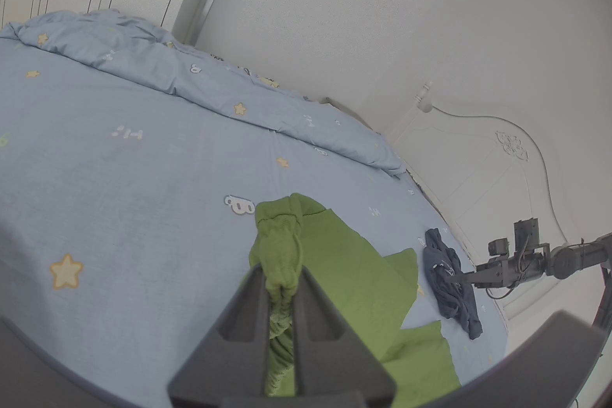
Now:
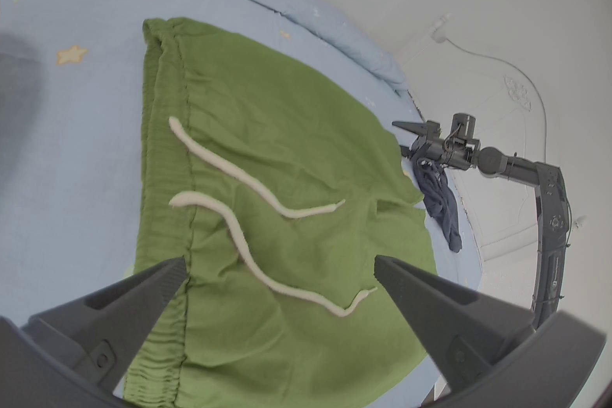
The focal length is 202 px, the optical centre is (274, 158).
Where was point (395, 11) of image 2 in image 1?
[379, 85]
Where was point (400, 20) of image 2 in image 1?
[385, 95]
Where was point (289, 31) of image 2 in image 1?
[287, 154]
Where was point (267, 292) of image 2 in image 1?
out of view
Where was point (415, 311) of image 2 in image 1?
on the gripper
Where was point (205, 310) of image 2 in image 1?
out of view
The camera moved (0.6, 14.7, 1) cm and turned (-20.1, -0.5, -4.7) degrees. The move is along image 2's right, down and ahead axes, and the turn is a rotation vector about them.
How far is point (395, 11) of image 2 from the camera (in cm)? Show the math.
Match in image 1: (379, 85)
Lens distortion: too large to triangulate
Depth: about 133.8 cm
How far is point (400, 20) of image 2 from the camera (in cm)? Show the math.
Match in image 1: (385, 95)
Lens distortion: too large to triangulate
Depth: about 129.3 cm
